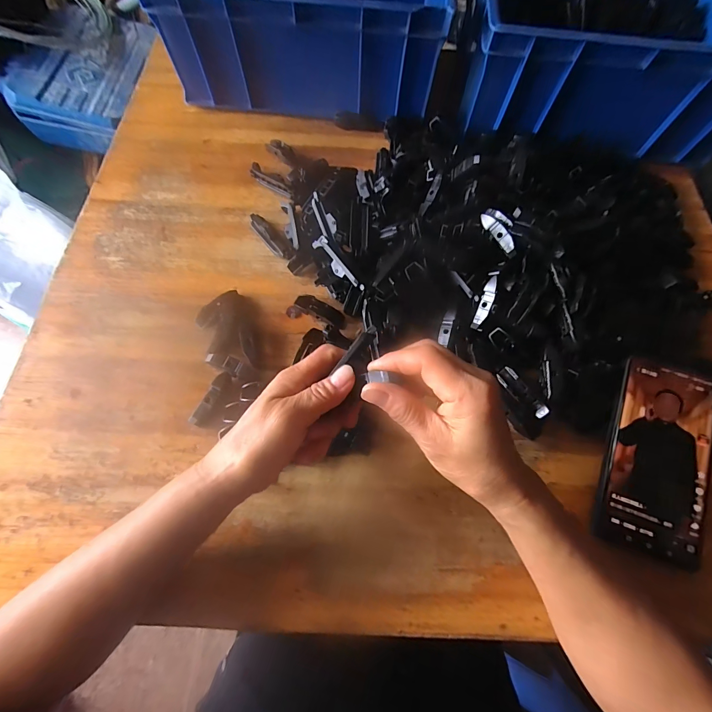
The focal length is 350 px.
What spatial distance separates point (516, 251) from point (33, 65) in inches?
51.49

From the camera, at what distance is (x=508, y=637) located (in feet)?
0.85

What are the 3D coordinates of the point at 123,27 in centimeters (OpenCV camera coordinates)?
(-69.4, -98.0, 102.7)

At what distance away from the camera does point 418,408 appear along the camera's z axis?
0.717 feet

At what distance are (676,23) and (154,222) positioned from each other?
710 mm

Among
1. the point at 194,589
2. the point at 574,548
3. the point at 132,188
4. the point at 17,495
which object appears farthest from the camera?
the point at 132,188

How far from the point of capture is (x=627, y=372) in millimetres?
312

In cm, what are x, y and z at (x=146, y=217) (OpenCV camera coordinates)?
(-24.5, -16.1, 40.2)

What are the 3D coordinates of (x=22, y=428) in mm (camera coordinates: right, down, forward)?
(-304, 66, 314)

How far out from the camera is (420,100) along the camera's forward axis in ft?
1.45

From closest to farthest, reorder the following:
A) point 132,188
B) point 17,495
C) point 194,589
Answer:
1. point 194,589
2. point 17,495
3. point 132,188

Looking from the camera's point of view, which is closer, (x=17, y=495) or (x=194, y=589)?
(x=194, y=589)

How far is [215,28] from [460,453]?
505 millimetres

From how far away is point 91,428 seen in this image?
0.31m

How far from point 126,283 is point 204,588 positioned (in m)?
0.30

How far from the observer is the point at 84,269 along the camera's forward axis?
0.38 metres

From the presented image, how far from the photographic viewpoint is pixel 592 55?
36.1cm

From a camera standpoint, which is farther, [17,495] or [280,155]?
[280,155]

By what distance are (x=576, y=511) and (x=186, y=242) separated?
0.47 meters

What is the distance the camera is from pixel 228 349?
0.33m

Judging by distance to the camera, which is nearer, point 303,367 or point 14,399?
point 303,367

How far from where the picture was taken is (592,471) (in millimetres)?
298
